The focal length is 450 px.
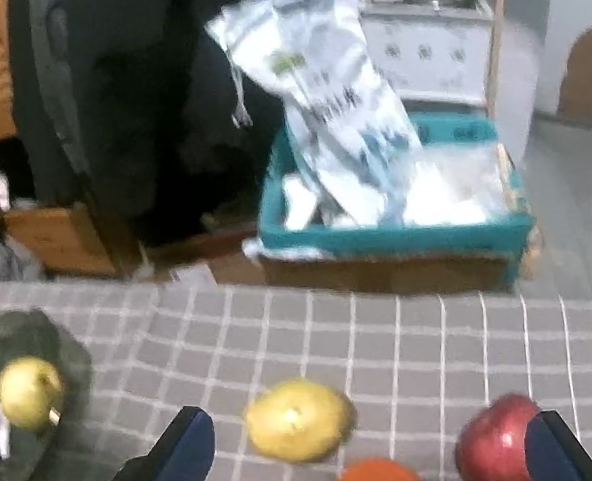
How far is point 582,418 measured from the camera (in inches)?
11.80

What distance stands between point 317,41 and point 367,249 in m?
0.29

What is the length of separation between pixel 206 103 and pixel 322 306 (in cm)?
41.6

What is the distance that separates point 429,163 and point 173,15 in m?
0.41

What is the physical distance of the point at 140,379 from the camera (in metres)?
0.38

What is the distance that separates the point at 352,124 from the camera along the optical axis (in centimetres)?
58.8

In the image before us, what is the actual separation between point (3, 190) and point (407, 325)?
1.06 meters

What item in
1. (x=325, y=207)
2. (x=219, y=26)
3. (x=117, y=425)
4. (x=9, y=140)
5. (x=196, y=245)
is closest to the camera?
(x=117, y=425)

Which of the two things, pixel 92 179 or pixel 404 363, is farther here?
pixel 92 179

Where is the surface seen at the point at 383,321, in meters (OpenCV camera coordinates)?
(0.077, 0.071, 0.388)

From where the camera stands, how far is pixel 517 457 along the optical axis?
0.804ft

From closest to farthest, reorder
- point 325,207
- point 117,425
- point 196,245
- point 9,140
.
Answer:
point 117,425 → point 325,207 → point 196,245 → point 9,140

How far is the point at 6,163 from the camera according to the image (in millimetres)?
1018

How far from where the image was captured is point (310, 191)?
0.64 metres

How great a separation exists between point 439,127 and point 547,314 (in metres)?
0.42

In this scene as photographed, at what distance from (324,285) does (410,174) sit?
0.610 feet

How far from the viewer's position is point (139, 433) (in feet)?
1.11

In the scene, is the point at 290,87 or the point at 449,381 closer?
the point at 449,381

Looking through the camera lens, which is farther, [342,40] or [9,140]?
[9,140]

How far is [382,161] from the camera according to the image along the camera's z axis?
0.59 metres

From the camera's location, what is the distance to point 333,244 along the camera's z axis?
55.1 cm

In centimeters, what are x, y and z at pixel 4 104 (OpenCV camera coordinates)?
(-59.9, -29.0, 74.6)

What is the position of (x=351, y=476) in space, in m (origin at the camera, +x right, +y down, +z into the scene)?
(0.033, 0.155, 0.266)
